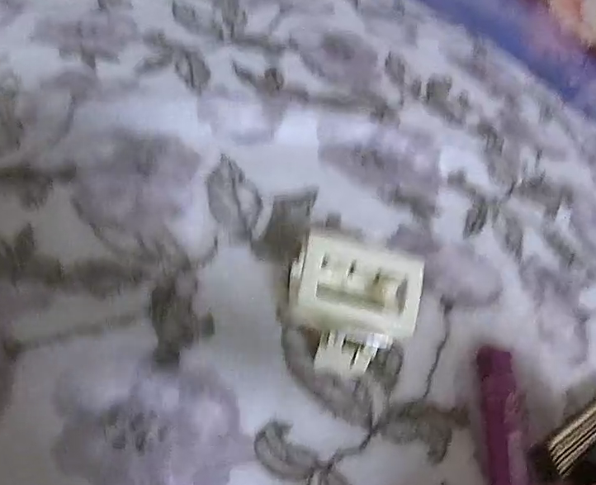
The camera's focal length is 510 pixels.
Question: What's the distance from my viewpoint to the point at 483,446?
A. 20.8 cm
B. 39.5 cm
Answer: A

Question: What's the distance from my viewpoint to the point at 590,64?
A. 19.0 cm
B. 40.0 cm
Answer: B

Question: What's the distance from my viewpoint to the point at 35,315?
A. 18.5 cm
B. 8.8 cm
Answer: A

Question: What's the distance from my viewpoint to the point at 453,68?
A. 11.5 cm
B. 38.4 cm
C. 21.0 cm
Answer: B

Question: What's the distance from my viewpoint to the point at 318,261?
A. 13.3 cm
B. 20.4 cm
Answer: B

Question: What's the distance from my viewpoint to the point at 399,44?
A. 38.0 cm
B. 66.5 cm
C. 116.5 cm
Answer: A

